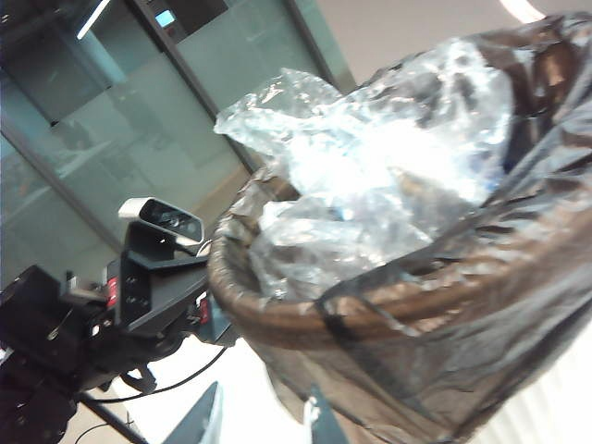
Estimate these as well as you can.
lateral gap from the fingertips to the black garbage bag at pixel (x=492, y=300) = Right by 3 inches
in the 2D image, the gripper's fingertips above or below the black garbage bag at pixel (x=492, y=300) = Below
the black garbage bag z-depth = 5 inches
